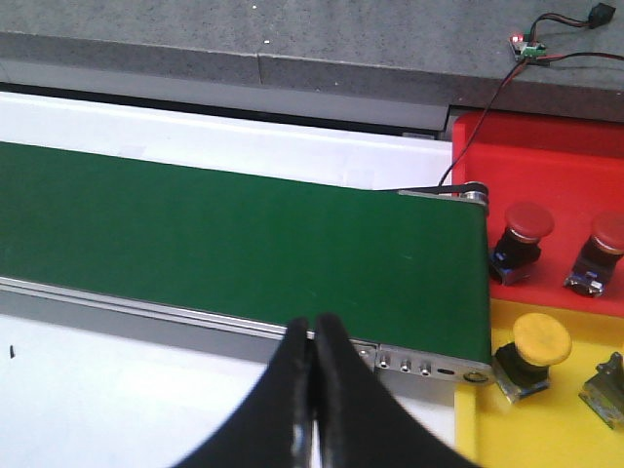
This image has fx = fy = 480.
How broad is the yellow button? 1.4 inches.
